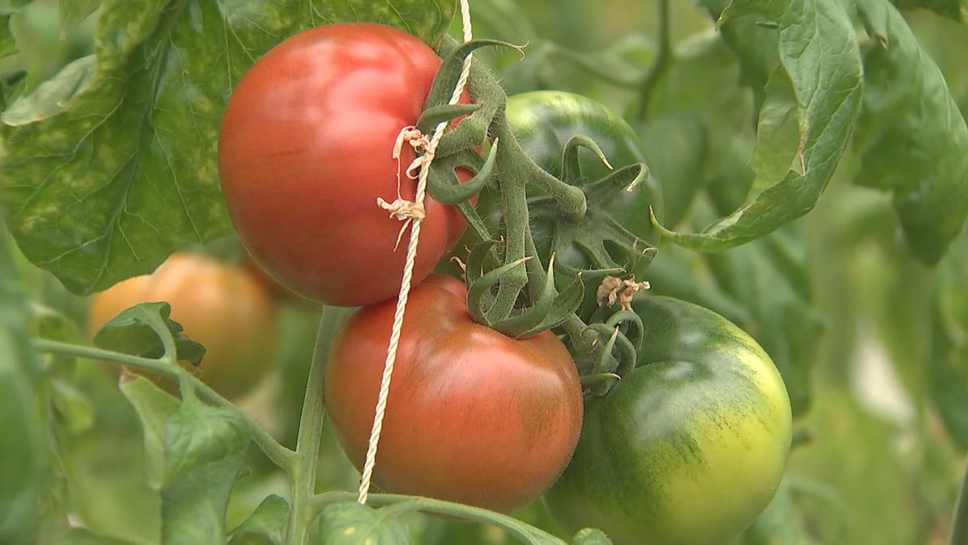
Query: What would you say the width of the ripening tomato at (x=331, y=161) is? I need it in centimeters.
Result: Something like 7.2 cm.
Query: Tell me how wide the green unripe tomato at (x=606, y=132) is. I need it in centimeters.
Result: I'd put it at 5.7 cm.
